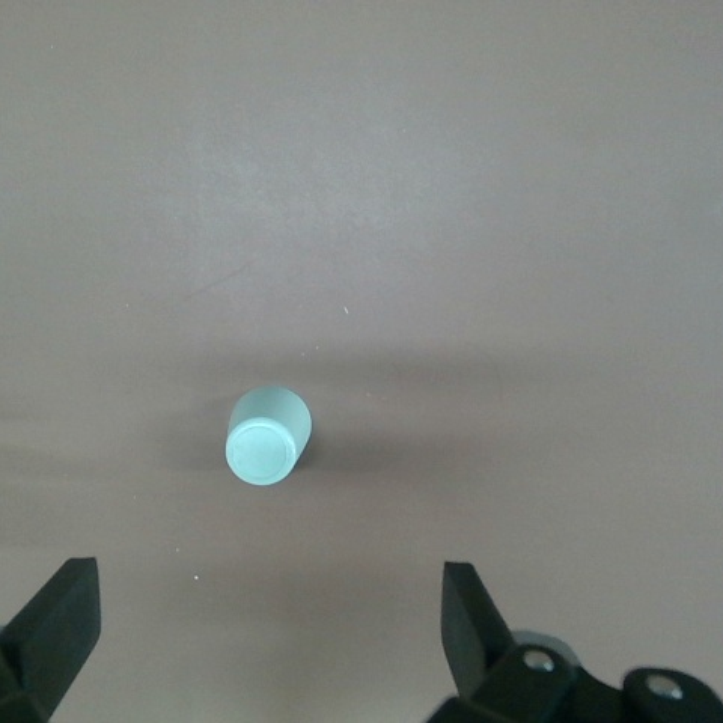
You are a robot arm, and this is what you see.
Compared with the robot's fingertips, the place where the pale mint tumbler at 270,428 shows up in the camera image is higher.
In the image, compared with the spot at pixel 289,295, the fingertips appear lower.
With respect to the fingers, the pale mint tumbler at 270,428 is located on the left.
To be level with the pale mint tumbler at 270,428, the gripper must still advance 291 mm.
